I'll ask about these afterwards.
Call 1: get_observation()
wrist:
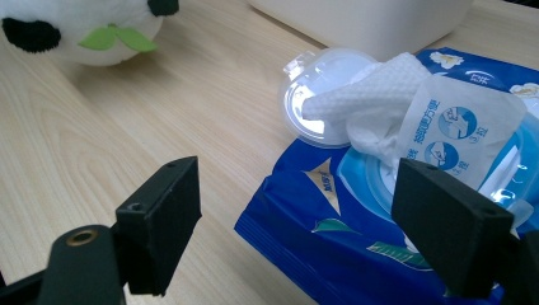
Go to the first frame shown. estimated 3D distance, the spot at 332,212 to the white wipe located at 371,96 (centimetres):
6
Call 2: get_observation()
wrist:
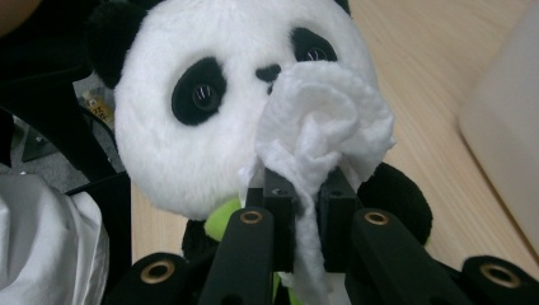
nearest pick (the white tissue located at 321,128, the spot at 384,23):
white tissue located at 321,128
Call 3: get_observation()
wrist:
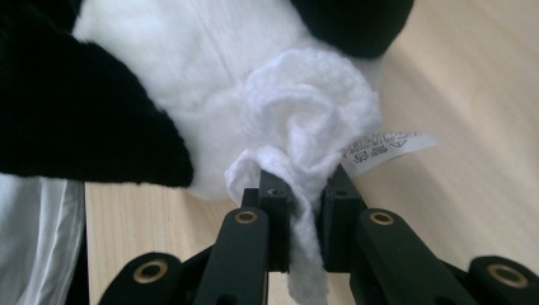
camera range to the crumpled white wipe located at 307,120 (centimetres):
9
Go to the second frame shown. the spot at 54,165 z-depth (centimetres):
120
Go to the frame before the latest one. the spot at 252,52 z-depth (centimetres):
12
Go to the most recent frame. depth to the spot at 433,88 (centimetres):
16
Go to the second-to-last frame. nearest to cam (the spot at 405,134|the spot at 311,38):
spot at 311,38
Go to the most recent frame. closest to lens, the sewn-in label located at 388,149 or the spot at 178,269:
spot at 178,269
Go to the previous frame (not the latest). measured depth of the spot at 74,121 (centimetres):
47
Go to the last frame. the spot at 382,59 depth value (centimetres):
18
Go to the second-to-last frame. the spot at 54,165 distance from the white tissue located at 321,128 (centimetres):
147
